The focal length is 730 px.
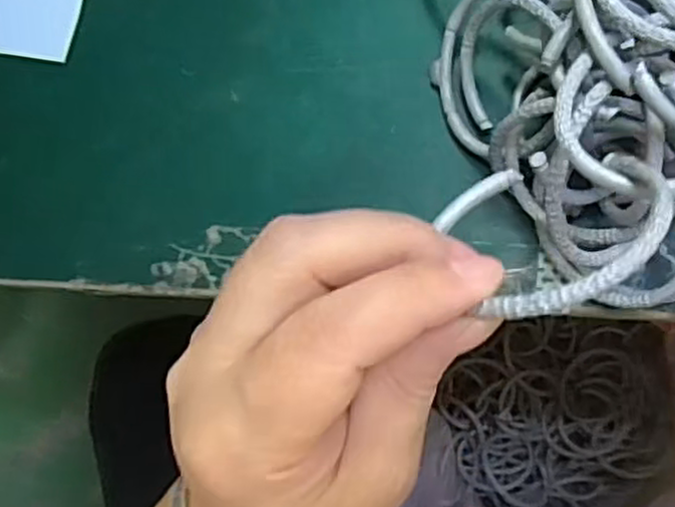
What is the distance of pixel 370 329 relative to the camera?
0.155m

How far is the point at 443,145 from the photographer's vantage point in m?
0.271

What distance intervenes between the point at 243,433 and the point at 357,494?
0.037m

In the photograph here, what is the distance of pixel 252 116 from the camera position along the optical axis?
289mm

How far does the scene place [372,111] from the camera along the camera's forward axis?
0.280m

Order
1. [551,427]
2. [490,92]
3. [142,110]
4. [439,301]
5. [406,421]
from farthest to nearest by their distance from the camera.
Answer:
[551,427], [142,110], [490,92], [406,421], [439,301]

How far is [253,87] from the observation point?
0.956 feet

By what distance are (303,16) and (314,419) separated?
0.189 meters

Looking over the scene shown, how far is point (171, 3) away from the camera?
301 millimetres

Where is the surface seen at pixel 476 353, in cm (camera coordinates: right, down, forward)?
(12.0, 8.6, 61.7)

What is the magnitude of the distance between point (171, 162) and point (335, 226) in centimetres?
14.4

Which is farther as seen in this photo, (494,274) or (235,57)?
(235,57)

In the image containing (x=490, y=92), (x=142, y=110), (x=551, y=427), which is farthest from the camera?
(x=551, y=427)

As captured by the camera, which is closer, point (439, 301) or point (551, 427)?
point (439, 301)

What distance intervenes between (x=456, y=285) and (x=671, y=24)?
96 millimetres

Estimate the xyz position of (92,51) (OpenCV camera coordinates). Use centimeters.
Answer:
(-9.8, -8.2, 30.6)

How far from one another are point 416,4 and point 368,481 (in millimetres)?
186

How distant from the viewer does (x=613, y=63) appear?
193mm

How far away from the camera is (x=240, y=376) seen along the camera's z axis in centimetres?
16.5

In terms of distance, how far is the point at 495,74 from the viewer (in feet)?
0.892

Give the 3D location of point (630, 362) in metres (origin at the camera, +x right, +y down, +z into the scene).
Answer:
(0.245, 0.092, 0.591)

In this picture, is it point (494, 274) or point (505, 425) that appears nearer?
point (494, 274)

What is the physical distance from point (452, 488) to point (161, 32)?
442 mm
